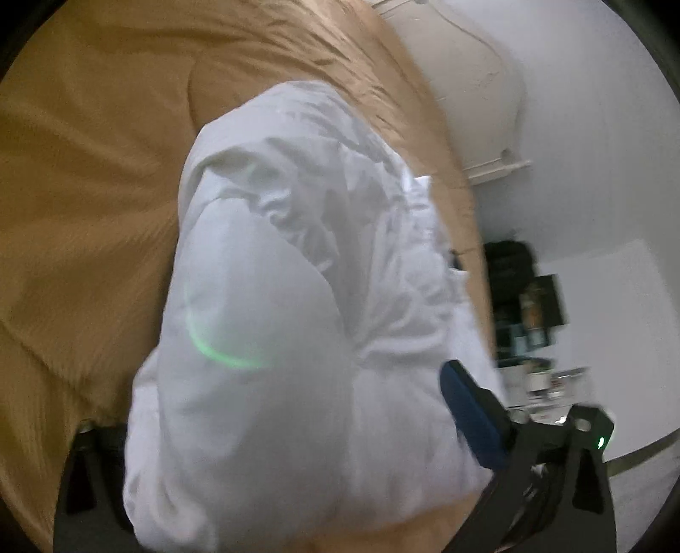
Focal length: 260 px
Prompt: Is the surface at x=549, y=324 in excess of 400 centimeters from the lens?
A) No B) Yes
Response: A

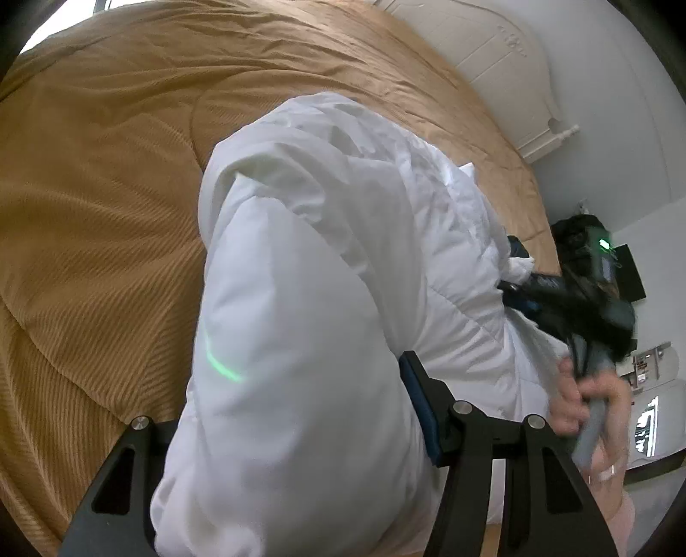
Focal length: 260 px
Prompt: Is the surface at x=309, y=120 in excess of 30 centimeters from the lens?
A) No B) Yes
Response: A

